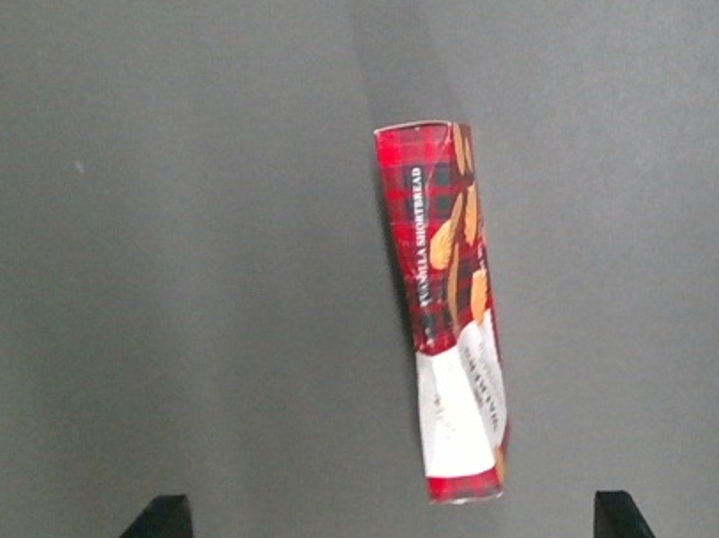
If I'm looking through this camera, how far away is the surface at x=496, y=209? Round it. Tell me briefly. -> The camera sees the surface at x=496, y=209 at a depth of 0.45 m.
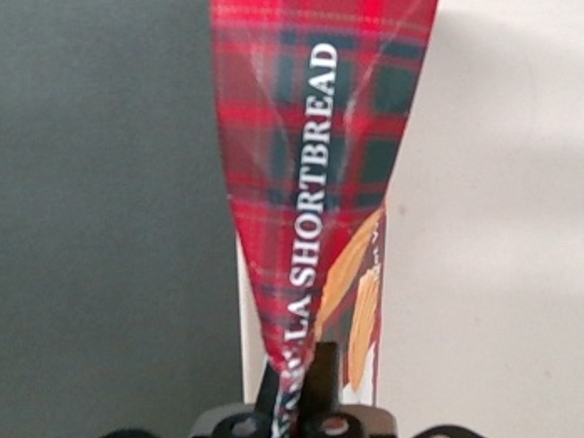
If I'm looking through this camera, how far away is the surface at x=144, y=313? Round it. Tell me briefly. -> The camera sees the surface at x=144, y=313 at a depth of 0.30 m.
